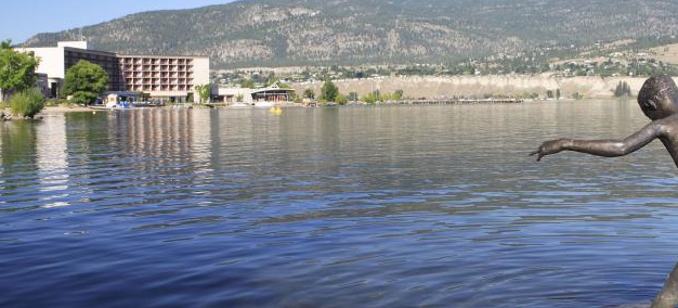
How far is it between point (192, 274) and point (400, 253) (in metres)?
4.35

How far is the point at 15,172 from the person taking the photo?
3749cm

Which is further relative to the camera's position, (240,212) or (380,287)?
(240,212)

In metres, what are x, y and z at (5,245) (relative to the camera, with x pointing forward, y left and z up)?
(19.39, 7.47, -2.05)

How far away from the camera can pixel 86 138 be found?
6617cm

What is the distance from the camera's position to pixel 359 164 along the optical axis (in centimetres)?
4022

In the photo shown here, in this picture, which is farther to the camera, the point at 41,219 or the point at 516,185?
the point at 516,185

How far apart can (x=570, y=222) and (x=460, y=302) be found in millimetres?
8608

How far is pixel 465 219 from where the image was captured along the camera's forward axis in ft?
72.1

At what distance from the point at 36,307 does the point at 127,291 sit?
4.96ft

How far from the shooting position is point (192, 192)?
97.4 feet

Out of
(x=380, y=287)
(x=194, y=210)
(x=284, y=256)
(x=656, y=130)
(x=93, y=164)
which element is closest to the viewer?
(x=656, y=130)

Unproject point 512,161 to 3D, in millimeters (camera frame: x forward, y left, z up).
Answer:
(40310, -8438, -346)

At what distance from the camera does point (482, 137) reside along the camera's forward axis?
204 ft

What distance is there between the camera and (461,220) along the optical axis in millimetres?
21783

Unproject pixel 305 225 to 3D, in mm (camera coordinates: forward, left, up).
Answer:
(21710, 838, -1818)

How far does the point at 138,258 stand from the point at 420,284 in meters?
6.27

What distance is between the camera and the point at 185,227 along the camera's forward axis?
2163cm

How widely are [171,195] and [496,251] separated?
47.4ft

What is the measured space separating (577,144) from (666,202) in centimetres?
1731

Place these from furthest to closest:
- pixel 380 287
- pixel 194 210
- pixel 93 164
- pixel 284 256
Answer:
pixel 93 164 > pixel 194 210 > pixel 284 256 > pixel 380 287

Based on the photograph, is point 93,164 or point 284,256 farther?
point 93,164

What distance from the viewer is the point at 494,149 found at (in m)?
49.0
